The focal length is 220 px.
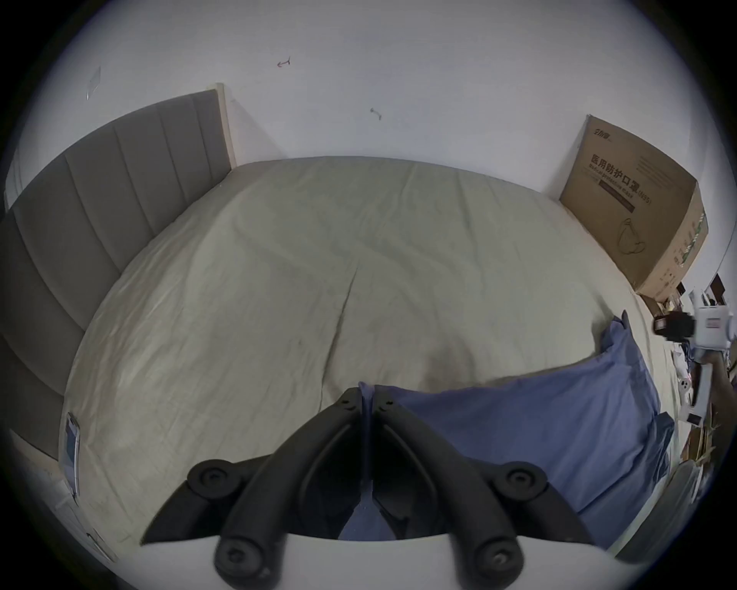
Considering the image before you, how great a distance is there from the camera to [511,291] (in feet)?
0.95

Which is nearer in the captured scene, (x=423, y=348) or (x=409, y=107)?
(x=423, y=348)

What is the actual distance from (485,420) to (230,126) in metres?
1.12

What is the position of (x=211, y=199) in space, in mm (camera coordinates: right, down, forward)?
(-455, -279, 483)

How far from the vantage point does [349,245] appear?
1.093 feet

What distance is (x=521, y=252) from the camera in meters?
0.36

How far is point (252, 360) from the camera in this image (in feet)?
0.68

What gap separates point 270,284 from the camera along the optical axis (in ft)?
0.90

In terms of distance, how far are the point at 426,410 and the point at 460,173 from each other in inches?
30.42

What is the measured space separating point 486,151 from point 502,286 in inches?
28.10

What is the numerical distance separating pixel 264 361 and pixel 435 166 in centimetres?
78.8

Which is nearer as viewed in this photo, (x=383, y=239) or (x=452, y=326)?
(x=452, y=326)

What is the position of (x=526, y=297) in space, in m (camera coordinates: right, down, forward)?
(0.247, 0.002, 0.285)

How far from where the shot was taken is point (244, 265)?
297mm

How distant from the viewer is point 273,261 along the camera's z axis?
0.995 ft

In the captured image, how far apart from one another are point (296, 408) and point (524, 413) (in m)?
0.23

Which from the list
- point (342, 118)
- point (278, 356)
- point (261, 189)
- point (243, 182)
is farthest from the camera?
point (342, 118)

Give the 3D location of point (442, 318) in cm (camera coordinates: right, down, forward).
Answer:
(8.8, 2.7, 25.2)

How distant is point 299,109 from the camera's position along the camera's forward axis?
0.57 meters

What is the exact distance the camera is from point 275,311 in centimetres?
24.8

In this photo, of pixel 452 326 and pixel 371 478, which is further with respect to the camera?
pixel 452 326

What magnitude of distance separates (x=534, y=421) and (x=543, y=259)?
1.124 ft

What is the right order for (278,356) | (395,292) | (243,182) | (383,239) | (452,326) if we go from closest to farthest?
(278,356) < (452,326) < (395,292) < (383,239) < (243,182)
